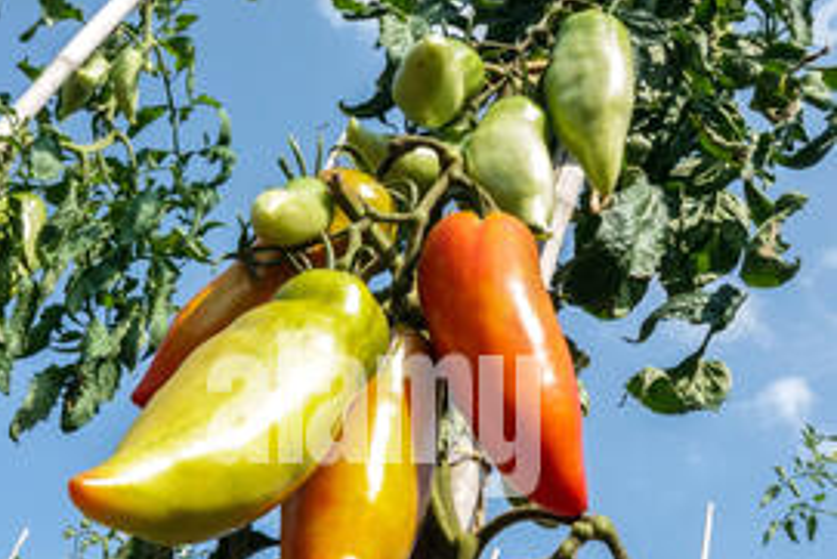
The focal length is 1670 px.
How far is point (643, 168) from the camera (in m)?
0.770
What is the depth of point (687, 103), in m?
0.758
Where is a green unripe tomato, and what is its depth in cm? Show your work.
Location: (591, 94)
Edge pixels: (588, 10), (600, 193)
Size in the image = sqrt((600 - 588)^2 + (193 - 10)^2) = 183 px
Physical size: about 7.4 cm
Depth = focal length * physical size / size in the image = 1670 * 7.4 / 183 = 67.5 cm
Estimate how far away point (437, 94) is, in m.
0.698
